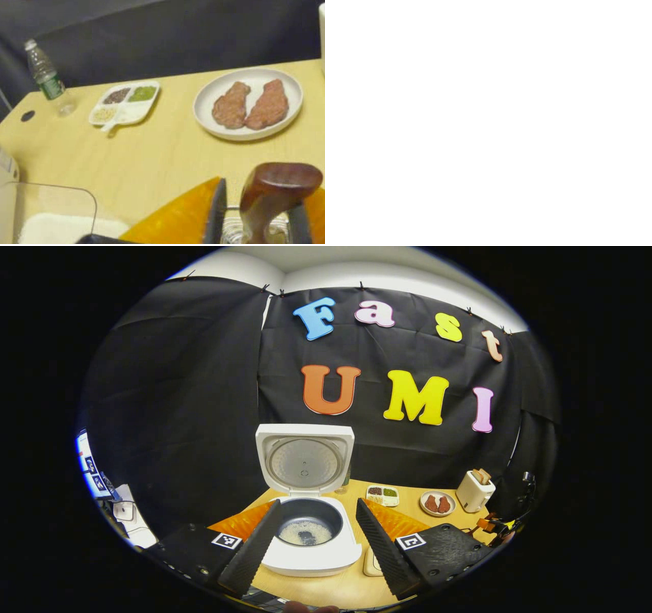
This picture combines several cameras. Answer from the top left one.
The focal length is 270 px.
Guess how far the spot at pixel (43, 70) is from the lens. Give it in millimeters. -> Approximately 642 mm
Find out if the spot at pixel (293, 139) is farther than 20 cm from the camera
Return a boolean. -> True
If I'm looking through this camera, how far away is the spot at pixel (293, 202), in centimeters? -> Approximately 10.4 cm
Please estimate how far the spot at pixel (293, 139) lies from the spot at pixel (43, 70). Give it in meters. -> Approximately 0.617 m
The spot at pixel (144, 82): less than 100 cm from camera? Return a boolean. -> True
